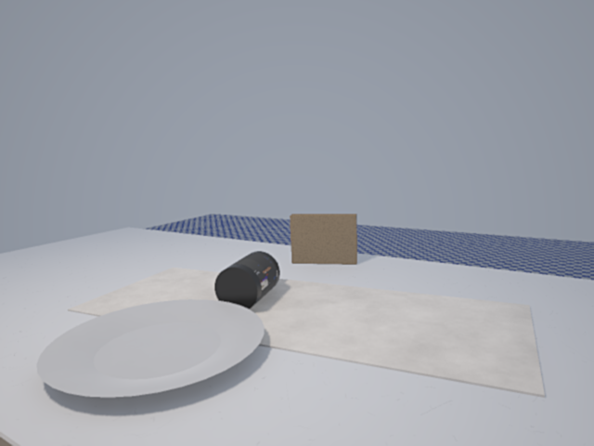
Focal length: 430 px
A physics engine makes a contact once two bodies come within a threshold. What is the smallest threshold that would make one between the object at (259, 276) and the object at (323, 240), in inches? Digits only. 4.9
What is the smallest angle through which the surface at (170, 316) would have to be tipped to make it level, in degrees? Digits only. 17
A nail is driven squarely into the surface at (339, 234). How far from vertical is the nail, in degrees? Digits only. 90
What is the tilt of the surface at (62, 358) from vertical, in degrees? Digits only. 77
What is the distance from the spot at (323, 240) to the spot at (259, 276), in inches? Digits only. 9.6
